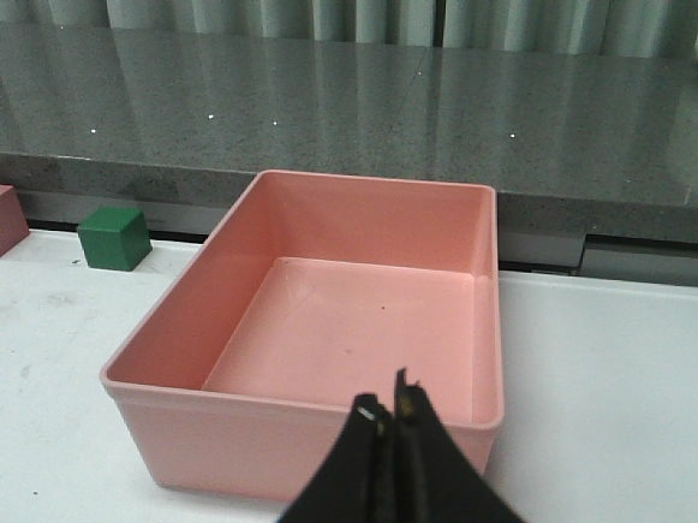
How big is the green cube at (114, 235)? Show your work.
Actual size ≈ 6.7 cm
Edge pixels: (114, 207), (114, 269)
Size in the image = 269 - 207 = 62 px
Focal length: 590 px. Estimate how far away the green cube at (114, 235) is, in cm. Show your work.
Distance = focal length * actual size / size in the image = 590 * 6.7 / 62 = 63.8 cm
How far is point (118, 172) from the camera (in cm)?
64.1
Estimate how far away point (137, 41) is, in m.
1.096
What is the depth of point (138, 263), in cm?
64.1
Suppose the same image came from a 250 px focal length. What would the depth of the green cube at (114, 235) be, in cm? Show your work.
Distance = focal length * actual size / size in the image = 250 * 6.7 / 62 = 27.0 cm
